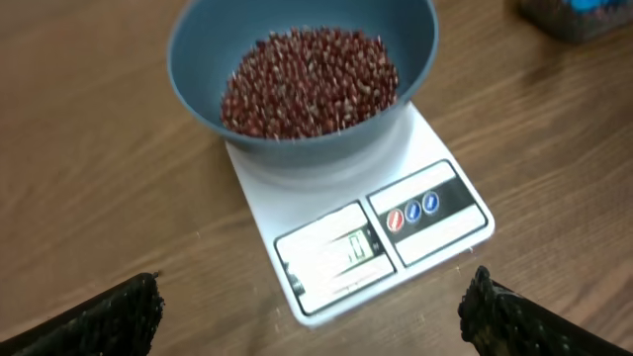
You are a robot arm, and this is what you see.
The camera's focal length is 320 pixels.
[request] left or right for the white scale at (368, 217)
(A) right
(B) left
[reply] (A)
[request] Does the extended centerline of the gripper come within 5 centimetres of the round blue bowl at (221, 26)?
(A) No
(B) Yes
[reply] (A)
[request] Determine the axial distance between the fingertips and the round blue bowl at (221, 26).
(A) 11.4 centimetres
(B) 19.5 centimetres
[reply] (B)
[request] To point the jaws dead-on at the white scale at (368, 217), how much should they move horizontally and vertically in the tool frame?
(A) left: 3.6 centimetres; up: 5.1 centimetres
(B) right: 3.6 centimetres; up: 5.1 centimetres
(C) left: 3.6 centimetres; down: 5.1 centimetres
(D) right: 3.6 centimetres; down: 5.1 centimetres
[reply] (D)
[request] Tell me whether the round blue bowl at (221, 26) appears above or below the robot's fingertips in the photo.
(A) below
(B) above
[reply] (B)
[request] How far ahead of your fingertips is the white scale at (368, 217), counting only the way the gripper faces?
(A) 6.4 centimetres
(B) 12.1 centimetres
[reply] (B)
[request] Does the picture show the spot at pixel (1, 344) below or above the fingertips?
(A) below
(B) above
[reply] (A)
